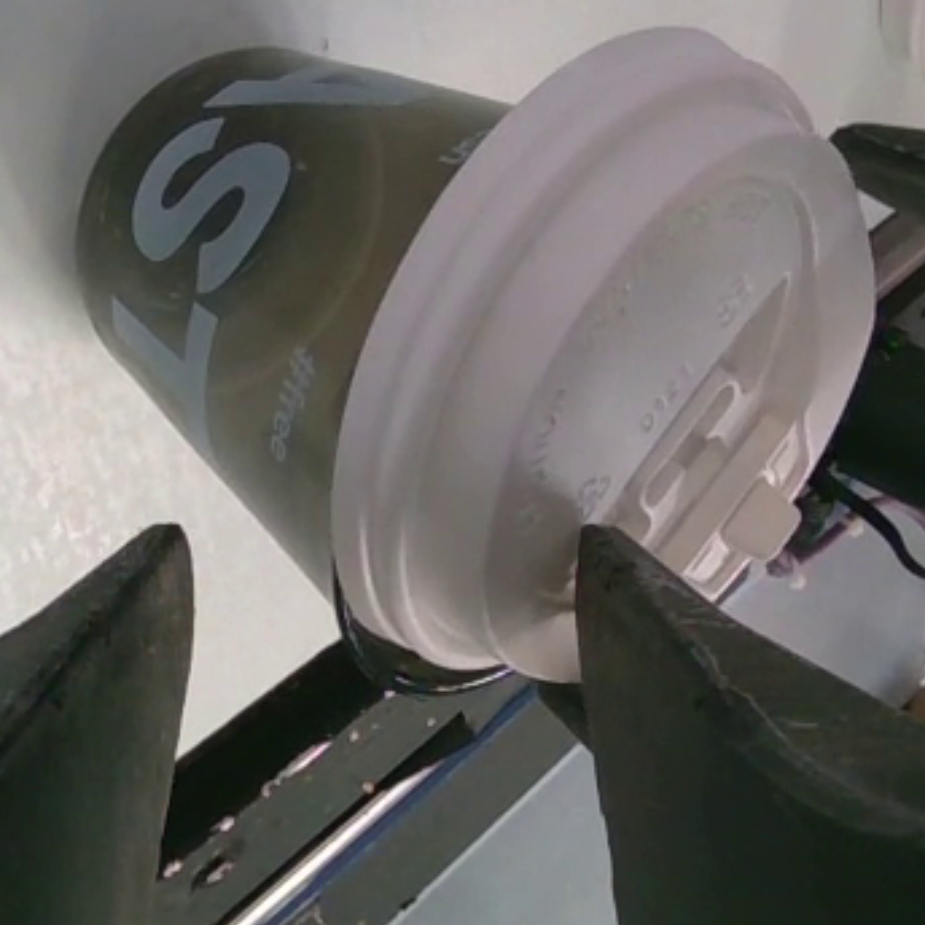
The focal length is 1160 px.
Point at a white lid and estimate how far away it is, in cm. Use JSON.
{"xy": [619, 329], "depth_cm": 13.2}
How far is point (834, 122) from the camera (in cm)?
39.5
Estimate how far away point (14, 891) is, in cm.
7.7
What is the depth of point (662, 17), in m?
0.298
